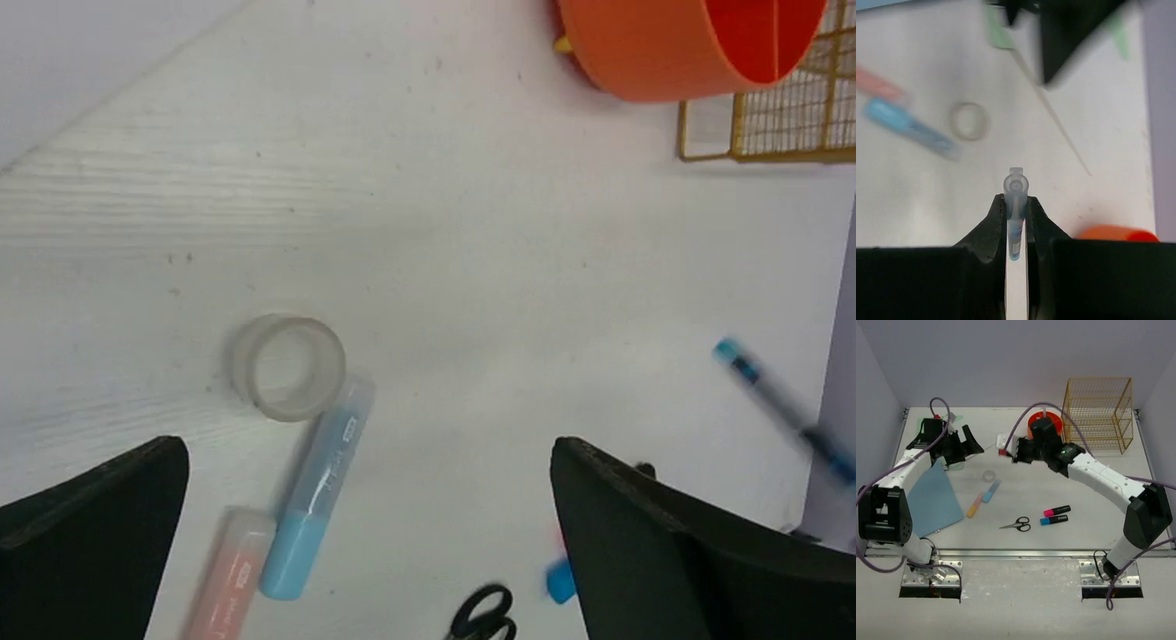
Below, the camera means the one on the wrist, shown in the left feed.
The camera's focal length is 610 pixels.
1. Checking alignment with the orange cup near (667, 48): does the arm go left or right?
Right
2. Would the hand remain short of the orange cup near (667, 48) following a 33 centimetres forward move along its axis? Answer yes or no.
No
